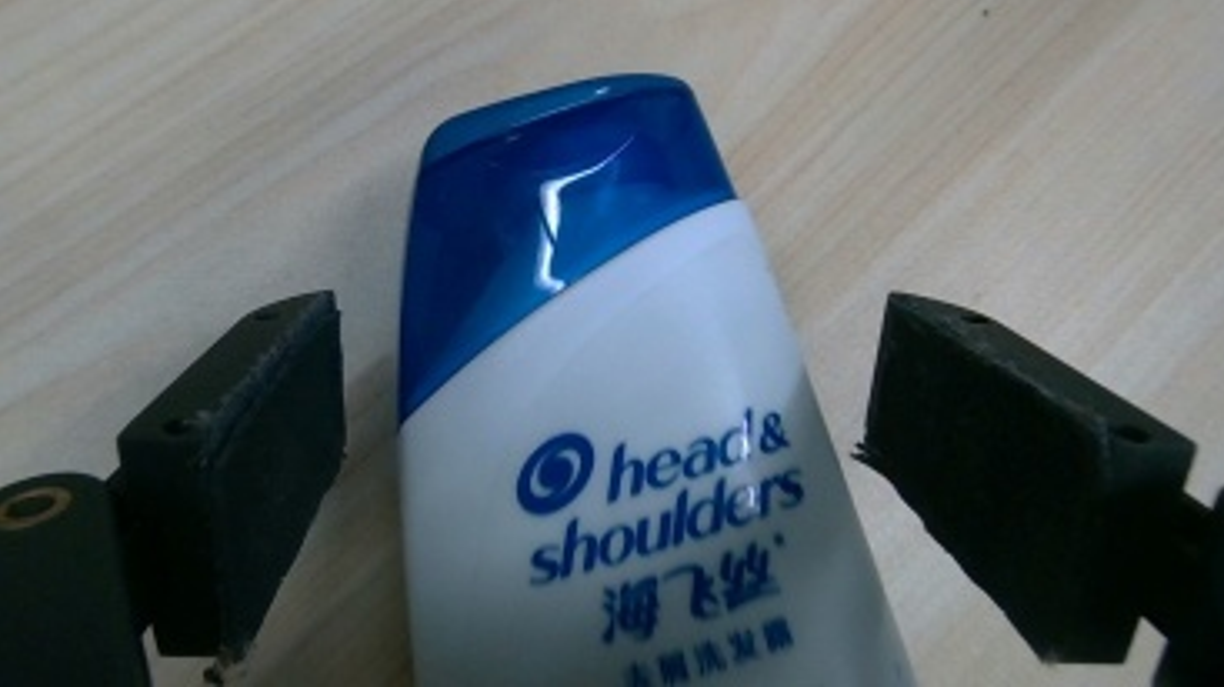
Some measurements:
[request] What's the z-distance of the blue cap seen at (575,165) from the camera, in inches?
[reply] 3.5
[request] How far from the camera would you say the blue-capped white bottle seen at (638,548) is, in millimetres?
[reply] 79
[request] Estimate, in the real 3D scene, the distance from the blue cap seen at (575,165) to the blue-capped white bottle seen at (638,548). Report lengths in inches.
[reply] 1.8
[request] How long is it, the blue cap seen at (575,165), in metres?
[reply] 0.046
